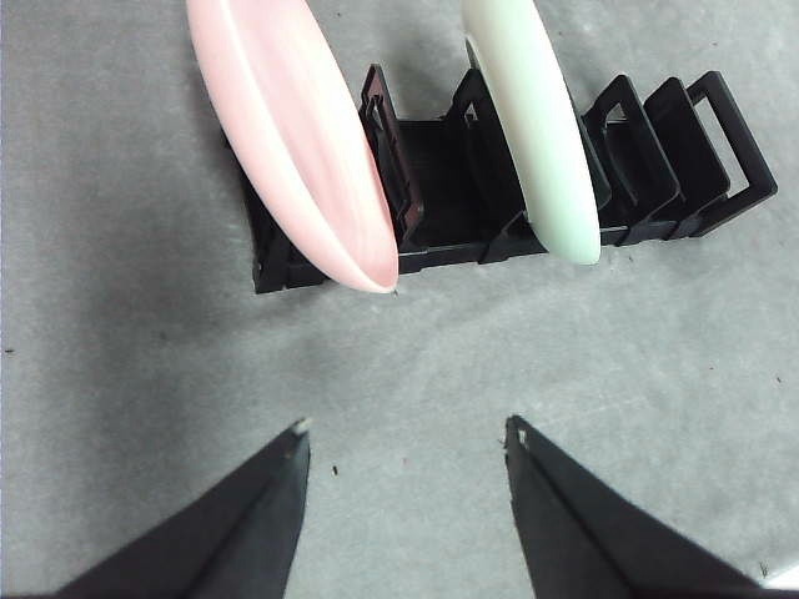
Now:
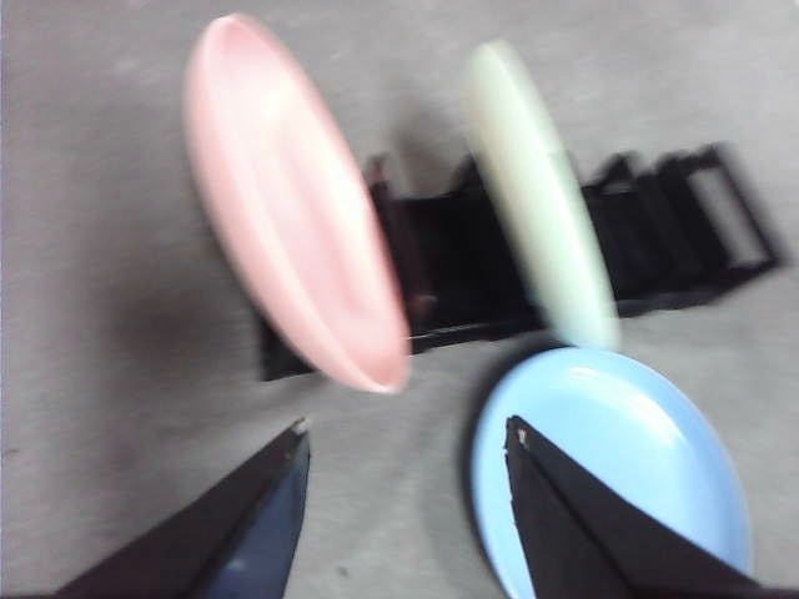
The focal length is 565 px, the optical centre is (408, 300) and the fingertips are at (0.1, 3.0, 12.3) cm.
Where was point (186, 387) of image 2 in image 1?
[181, 296]
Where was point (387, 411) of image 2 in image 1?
[378, 325]
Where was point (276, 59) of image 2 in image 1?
out of view
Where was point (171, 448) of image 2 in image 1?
[166, 352]
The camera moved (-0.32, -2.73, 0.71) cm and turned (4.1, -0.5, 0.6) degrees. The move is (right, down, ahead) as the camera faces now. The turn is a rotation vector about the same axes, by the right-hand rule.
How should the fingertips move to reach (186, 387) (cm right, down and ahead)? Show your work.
In image 1: (181, 296)
Lens distortion: small
Without the rotation = (181, 296) rotated by (-4.1, 0.5, -0.6) degrees = (186, 339)
Parallax in y = 339 - 387 = -48 px
Pixels from centre = 339 - 300 = 39 px
Depth = (focal length * move down - pixels from centre * move ahead) / parallax = (565 * (-2.73) - 39 * 0.71) / (-48) = (-1542.45 - 27.69) / (-48) = -1570.14 / (-48) = 32.7 cm
Right of the camera = (x - centre x) * depth / focal length = (186 - 408) * 32.7 / 565 = -12.8 cm
Down from the camera = (y - centre y) * depth / focal length = (387 - 300) * 32.7 / 565 = 5.0 cm
Offset = (right, down, depth) - fingertips = (-12.8, 5.0, 32.7) - (0.1, 3.0, 12.3) = (-12.9, 2.0, 20.4) cm
Between the fingers? no
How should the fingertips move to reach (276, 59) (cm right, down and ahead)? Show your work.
In image 1: out of view, so can't triangulate
Depth ~ 29.9 cm
Right of the camera = (x - centre x) * depth / focal length = (276 - 408) * 29.9 / 565 = -7.0 cm
Down from the camera = (y - centre y) * depth / focal length = (59 - 300) * 29.9 / 565 = -12.8 cm
Offset = (right, down, depth) - fingertips = (-7.0, -12.8, 29.9) - (0.1, 3.0, 12.3) = (-7.1, -15.8, 17.6) cm
Between the fingers? no
